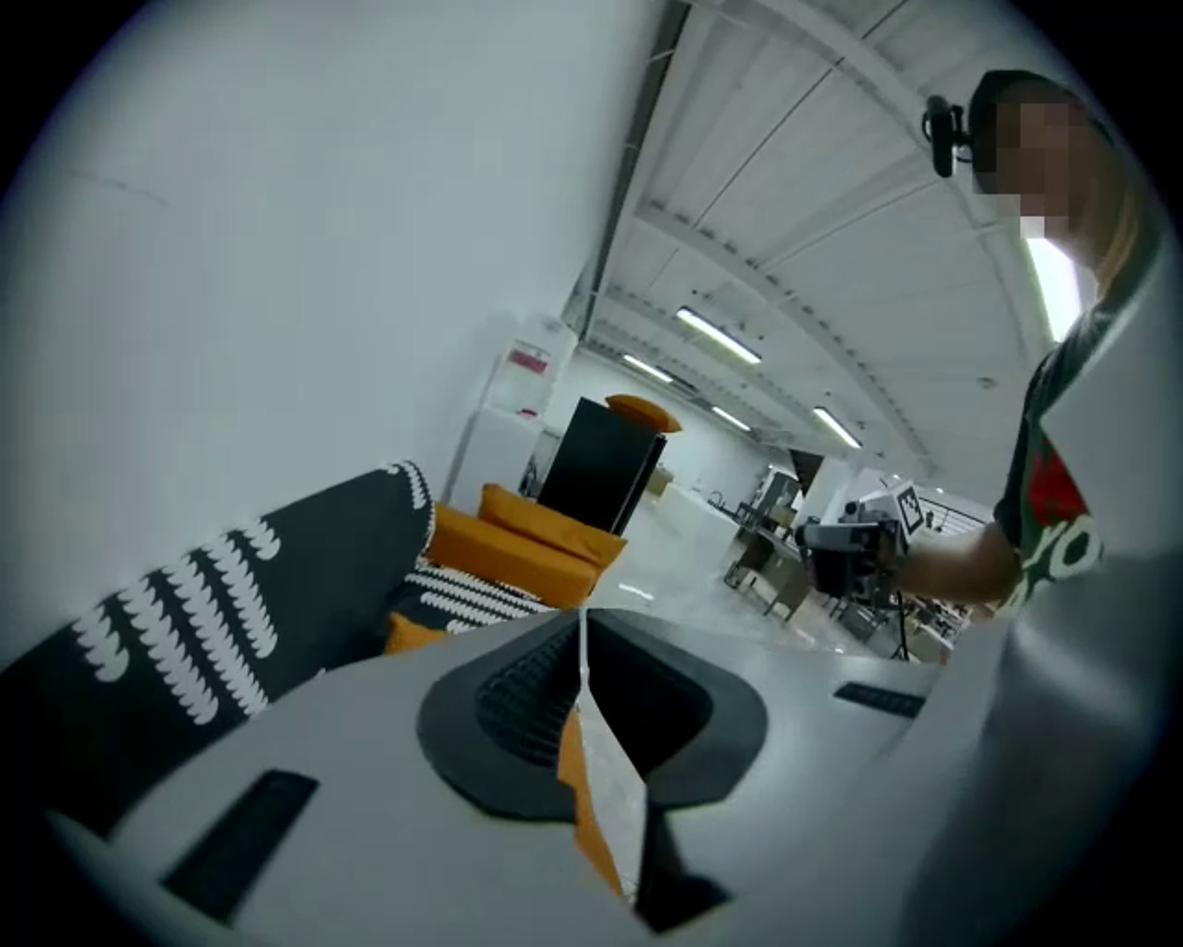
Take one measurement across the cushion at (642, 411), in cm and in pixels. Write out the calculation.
Real span ≈ 33.5 cm
Endpoints: (610, 396), (680, 429)
Apparent span = √((680 - 610)² + (429 - 396)²) = 77 px
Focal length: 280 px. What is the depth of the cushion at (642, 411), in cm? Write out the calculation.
Distance from the camera = focal length × real span / apparent span = 280 × 33.5 / 77 = 121.8 cm
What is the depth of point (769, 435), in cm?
440.0
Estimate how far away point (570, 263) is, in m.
1.470
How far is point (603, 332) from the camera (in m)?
4.050
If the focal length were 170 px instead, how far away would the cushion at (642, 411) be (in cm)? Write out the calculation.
Distance from the camera = focal length × real span / apparent span = 170 × 33.5 / 77 = 74.0 cm
